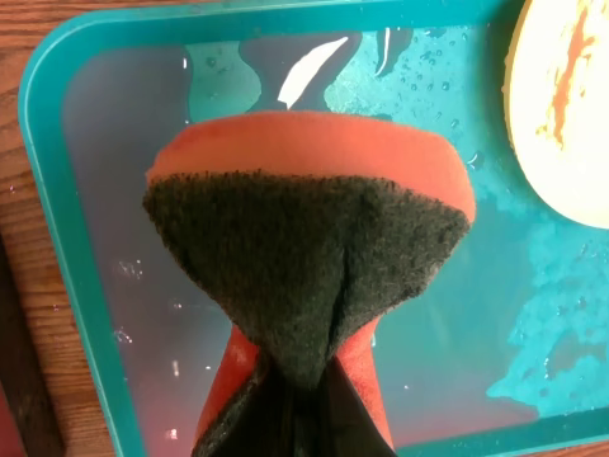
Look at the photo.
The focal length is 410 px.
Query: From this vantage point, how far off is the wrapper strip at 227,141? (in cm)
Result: Not in frame
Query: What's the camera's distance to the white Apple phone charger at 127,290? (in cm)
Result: White Apple phone charger not found
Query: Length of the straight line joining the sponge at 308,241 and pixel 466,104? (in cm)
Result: 19
